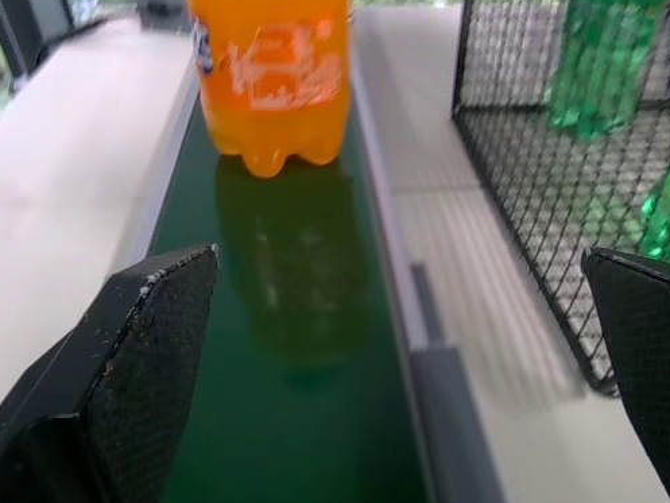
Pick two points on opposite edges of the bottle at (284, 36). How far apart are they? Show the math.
Actual span: about 5.9 cm
Edges: (196, 36), (348, 36)
Apparent span = 348 - 196 = 152 px
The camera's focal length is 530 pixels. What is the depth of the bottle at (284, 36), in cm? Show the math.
Depth = focal length * actual span / apparent span = 530 * 5.9 / 152 = 20.6 cm
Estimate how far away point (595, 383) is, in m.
0.22
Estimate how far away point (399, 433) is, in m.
0.13
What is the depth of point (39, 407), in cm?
5.6
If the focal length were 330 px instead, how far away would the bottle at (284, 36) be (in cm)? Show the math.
Depth = focal length * actual span / apparent span = 330 * 5.9 / 152 = 12.8 cm
